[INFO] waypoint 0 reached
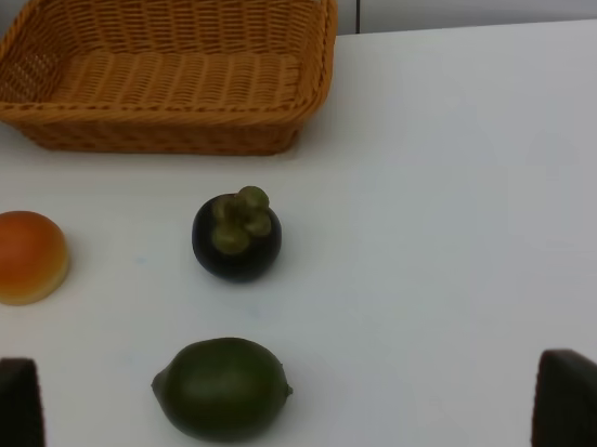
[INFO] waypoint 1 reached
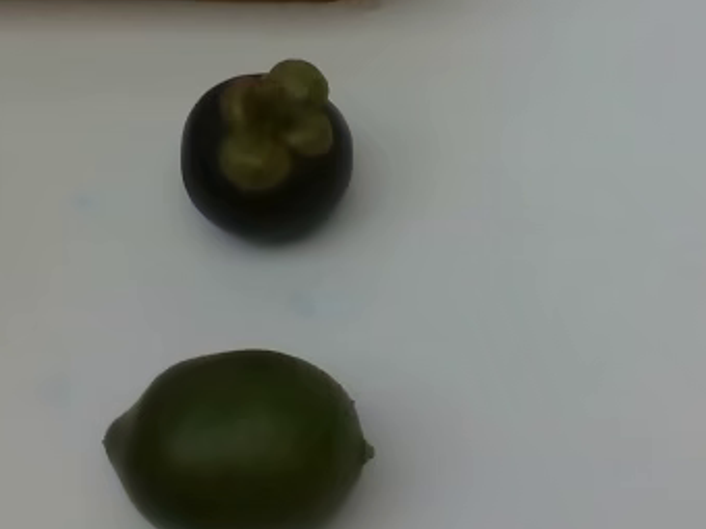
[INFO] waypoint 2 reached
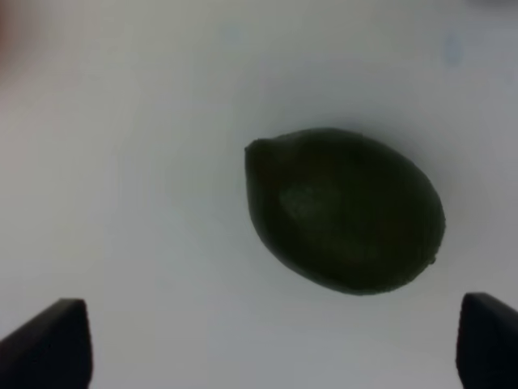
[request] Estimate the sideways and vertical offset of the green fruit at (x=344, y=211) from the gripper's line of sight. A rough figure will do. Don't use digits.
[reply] three centimetres right and zero centimetres up
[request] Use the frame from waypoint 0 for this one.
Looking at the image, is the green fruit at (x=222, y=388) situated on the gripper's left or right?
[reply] left
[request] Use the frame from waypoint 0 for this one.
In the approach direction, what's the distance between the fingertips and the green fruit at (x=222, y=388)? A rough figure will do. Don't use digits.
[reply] twenty centimetres
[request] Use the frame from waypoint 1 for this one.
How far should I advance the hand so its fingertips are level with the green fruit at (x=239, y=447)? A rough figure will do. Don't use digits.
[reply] twenty centimetres
